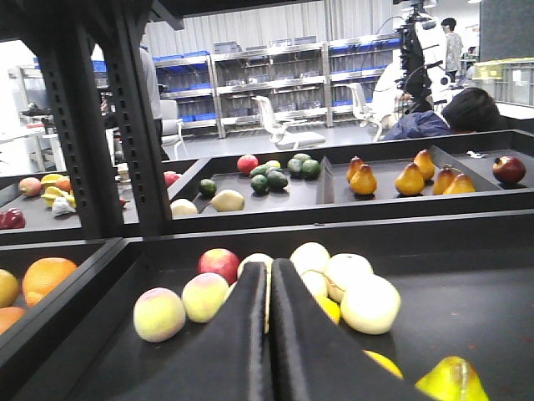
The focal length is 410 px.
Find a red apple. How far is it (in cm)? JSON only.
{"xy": [509, 169], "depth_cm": 110.6}
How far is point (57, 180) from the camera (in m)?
1.654
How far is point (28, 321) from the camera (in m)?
0.593
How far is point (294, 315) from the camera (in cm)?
8.6
